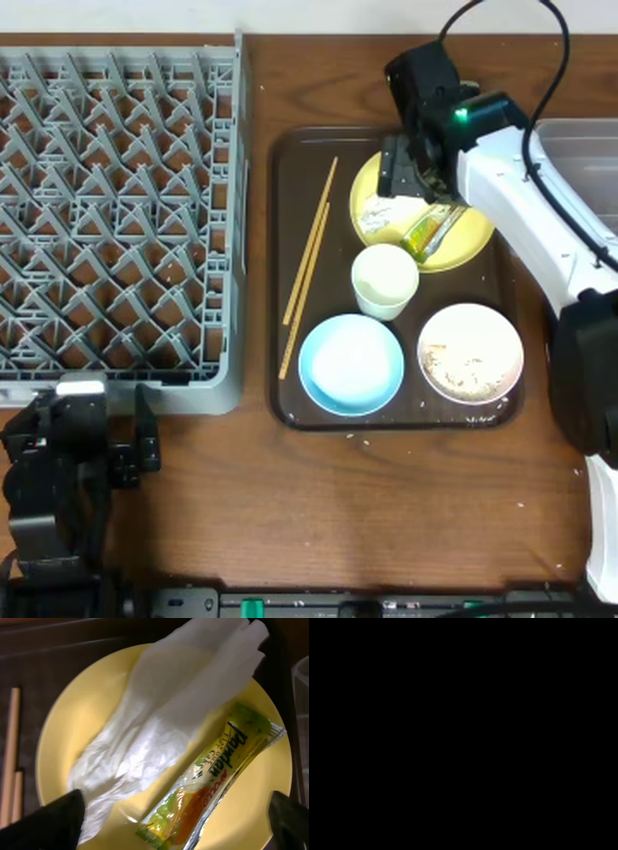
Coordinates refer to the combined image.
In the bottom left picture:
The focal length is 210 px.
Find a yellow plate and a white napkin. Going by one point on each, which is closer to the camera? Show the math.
Yellow plate: at (105, 702), depth ≈ 16.6 cm
White napkin: at (163, 702), depth ≈ 14.5 cm
Compare the depths: 14.5 < 16.6
Closer: white napkin
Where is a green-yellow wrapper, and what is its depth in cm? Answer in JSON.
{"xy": [214, 773], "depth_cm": 15.7}
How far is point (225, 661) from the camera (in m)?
0.134
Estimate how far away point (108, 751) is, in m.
0.160
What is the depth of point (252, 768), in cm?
17.0
